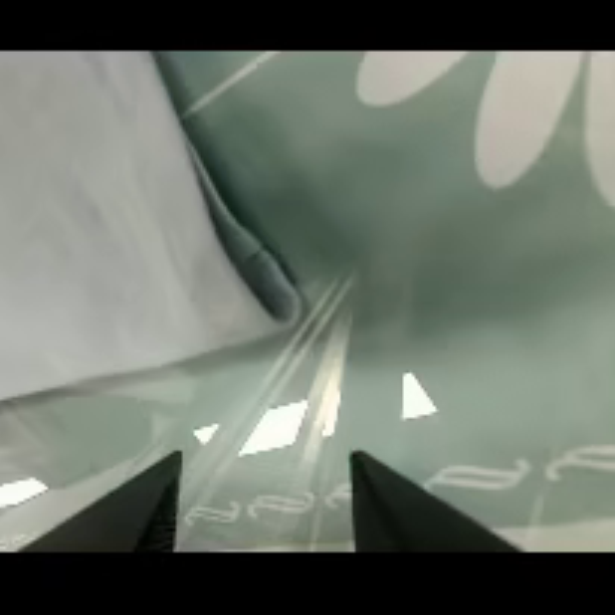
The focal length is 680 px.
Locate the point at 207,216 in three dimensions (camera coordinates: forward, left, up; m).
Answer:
(0.185, 0.027, 0.025)

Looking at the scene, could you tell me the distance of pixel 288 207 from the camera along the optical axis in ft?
0.577

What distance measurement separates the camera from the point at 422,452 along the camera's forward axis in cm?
20.9

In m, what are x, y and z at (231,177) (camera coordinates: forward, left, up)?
(0.177, 0.020, 0.034)

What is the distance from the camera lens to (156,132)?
0.176 m

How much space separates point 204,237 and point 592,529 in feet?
0.455

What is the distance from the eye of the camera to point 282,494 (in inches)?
9.84

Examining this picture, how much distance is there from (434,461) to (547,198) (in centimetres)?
9.2

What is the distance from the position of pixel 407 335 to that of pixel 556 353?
0.121ft

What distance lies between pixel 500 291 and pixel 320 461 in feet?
0.307

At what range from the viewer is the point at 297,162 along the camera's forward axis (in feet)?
0.550

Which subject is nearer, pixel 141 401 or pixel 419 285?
pixel 419 285

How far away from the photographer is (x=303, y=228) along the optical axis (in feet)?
0.584

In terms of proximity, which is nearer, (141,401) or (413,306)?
(413,306)

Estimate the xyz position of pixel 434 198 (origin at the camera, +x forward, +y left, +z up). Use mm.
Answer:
(160, -29, 25)

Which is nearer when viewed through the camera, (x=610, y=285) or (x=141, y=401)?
(x=610, y=285)

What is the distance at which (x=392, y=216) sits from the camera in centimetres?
16.6

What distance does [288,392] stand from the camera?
0.711 ft

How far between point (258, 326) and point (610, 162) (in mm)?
103

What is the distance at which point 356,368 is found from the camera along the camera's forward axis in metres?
0.199
